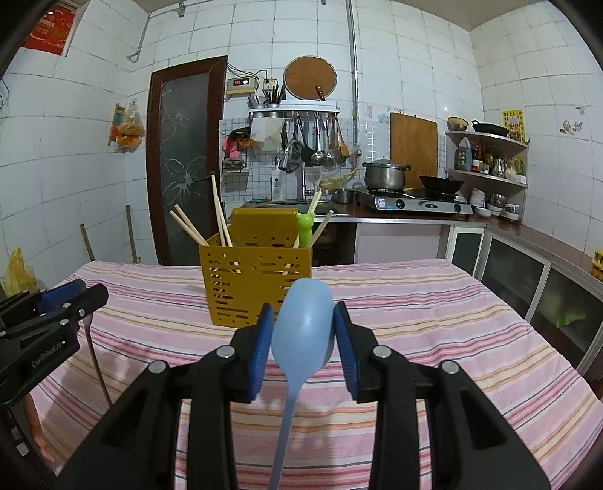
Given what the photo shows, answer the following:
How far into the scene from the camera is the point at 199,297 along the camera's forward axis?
39.5cm

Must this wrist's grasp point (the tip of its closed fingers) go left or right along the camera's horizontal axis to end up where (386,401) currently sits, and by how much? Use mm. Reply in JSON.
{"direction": "right", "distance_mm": 23}

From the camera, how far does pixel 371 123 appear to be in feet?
4.74

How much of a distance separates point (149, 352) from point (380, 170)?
1.28m

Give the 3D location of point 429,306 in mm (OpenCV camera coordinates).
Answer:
(227, 104, 360)

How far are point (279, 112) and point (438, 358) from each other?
1532 millimetres

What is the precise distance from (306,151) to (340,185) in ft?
1.12

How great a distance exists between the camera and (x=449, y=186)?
1.21m

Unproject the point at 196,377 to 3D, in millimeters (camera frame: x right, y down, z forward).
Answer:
(-34, 42, 61)

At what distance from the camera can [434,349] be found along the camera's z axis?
10.05 inches

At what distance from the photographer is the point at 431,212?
116.6 centimetres

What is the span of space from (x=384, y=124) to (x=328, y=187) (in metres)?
0.66

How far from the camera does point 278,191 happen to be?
4.922 ft

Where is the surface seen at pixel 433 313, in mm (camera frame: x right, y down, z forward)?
(223, 112, 339)

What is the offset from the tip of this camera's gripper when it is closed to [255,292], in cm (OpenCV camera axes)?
(-6.4, 2.4, 17.7)

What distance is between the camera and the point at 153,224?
1.59 metres

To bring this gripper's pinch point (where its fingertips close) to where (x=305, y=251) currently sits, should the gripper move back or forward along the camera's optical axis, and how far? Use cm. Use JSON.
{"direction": "forward", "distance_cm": 15.5}

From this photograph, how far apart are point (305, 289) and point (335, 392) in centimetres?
16.6

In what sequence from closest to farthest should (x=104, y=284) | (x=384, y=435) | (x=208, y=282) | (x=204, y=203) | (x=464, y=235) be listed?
(x=384, y=435) → (x=208, y=282) → (x=104, y=284) → (x=464, y=235) → (x=204, y=203)

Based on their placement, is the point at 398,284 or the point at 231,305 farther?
the point at 398,284

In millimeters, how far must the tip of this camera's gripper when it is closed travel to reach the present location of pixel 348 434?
150

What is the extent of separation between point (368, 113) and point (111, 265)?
1.71m

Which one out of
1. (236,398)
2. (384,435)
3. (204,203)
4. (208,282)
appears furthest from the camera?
(204,203)

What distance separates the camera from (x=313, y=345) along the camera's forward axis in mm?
103

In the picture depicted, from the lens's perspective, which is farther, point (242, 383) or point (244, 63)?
point (244, 63)

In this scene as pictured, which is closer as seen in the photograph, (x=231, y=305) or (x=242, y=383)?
(x=242, y=383)

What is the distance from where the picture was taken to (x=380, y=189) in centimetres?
123.3
